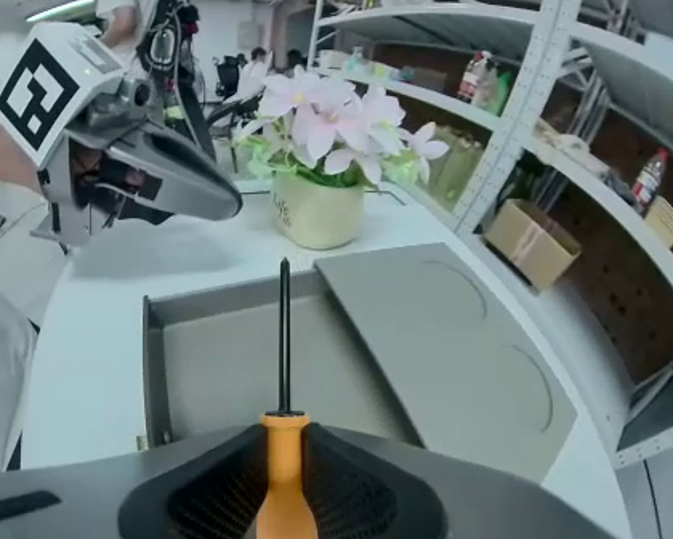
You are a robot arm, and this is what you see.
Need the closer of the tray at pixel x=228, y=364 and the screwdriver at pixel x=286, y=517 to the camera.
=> the screwdriver
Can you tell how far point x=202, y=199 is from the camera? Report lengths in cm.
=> 16.1 cm
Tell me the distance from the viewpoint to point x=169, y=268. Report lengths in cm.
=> 22.0 cm
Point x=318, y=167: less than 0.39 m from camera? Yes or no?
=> yes
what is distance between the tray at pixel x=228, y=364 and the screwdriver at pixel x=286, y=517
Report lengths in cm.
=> 11.3 cm
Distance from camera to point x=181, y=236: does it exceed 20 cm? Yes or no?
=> yes
